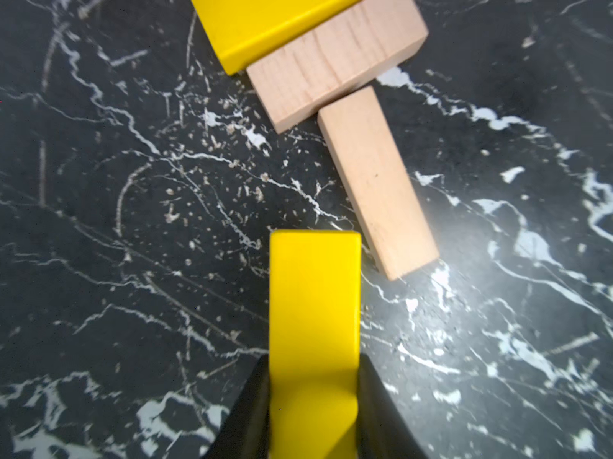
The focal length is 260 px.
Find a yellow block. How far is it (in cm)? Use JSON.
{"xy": [314, 294], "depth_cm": 7.7}
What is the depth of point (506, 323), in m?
0.128
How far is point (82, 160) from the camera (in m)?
0.117
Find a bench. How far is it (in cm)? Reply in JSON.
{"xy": [115, 238], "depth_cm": 11.9}
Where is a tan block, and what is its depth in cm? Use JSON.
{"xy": [378, 183], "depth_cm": 11.0}
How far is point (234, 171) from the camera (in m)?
0.121
